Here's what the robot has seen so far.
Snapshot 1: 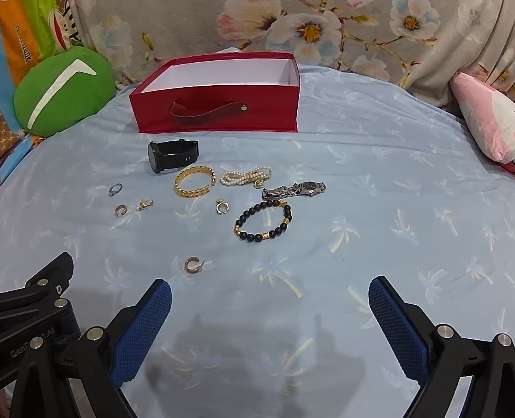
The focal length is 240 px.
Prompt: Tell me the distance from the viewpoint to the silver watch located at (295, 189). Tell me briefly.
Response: The camera is 31.5 centimetres from the silver watch located at (295, 189).

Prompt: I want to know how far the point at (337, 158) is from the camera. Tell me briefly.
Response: Approximately 37.5 centimetres.

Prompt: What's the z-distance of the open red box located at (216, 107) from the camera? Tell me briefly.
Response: It's about 40.9 centimetres away.

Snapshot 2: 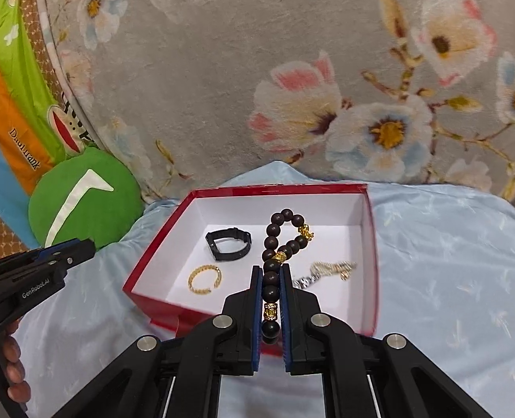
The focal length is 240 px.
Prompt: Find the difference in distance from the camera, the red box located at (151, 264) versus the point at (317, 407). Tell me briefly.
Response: Roughly 16.2 centimetres farther from the camera.

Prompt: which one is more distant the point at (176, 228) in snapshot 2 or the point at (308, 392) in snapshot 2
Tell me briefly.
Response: The point at (176, 228) in snapshot 2.

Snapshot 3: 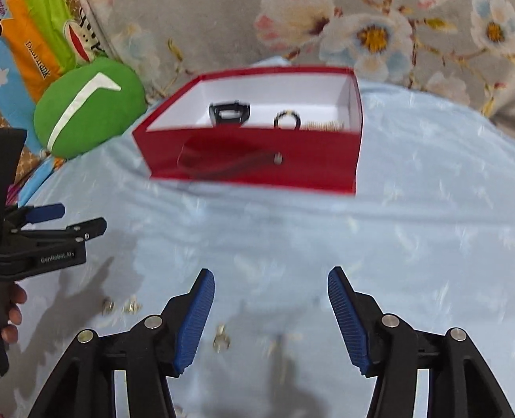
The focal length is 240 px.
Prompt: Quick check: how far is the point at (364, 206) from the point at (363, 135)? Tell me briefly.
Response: Roughly 18.3 centimetres in a straight line.

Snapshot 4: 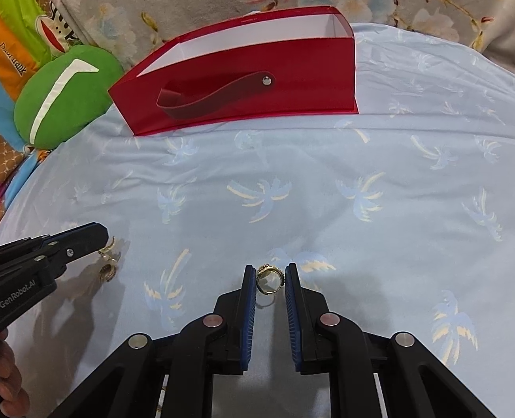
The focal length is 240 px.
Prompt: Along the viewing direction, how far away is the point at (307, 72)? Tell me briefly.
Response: Maybe 22.4 centimetres.

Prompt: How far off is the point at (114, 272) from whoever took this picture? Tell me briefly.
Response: The depth is 17.3 centimetres.

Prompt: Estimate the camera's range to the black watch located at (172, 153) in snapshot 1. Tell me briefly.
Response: Depth: 33.3 centimetres.

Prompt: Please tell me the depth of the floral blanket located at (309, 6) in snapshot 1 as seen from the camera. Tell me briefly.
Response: Estimated at 47.7 centimetres.

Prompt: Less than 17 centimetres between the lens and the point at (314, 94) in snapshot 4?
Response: nope

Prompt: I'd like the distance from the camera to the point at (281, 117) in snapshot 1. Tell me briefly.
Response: The depth is 42.0 centimetres.

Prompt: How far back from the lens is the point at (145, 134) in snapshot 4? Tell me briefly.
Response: About 33.0 centimetres.

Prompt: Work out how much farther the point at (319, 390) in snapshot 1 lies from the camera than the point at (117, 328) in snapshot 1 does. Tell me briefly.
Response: That's about 8.2 centimetres.

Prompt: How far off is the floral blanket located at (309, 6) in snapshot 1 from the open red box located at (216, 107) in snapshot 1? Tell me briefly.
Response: About 41.7 centimetres, straight-line.

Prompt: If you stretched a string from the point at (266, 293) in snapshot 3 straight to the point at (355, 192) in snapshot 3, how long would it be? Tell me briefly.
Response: My estimate is 17.6 centimetres.

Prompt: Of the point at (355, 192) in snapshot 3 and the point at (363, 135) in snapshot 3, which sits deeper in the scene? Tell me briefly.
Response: The point at (363, 135) in snapshot 3 is deeper.

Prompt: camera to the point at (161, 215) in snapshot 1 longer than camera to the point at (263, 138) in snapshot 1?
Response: nope

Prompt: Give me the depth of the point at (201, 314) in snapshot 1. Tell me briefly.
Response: That's 20.3 centimetres.

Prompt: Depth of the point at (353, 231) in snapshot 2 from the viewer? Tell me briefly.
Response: 40.3 centimetres or so.

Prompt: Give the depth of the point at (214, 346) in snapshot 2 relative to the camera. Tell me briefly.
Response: Depth: 6.3 centimetres.

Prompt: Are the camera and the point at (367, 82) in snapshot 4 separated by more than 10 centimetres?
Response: yep

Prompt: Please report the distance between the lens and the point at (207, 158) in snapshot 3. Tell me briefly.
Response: 32.2 centimetres from the camera.

